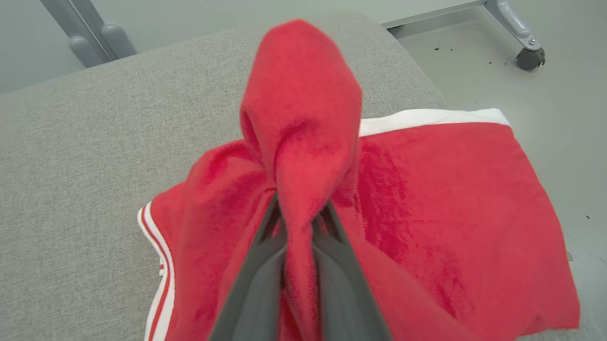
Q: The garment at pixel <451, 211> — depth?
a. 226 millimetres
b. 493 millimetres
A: a
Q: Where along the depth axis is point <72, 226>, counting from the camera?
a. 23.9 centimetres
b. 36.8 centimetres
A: a
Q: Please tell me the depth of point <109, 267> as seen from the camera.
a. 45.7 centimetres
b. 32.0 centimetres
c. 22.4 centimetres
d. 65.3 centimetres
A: c
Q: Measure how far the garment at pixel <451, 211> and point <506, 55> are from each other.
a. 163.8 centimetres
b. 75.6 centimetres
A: b
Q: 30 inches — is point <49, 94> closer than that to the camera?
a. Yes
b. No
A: a
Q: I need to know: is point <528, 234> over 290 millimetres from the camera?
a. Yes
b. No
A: b
